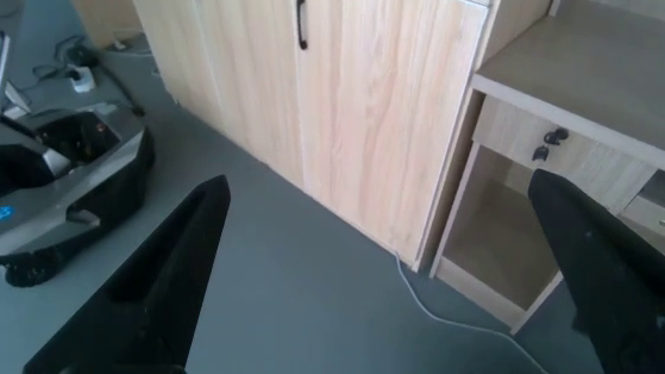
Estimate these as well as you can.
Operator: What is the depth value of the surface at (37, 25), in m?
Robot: Approx. 2.003 metres.
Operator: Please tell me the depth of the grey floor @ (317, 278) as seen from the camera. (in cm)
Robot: Approx. 114.0 centimetres.
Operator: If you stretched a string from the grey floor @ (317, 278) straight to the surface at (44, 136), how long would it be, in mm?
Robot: Approx. 933 millimetres.
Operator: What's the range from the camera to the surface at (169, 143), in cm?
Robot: Approx. 148.7 centimetres.
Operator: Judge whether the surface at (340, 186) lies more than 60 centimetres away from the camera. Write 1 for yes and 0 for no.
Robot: 1
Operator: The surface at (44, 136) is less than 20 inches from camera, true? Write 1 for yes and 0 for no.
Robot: 0
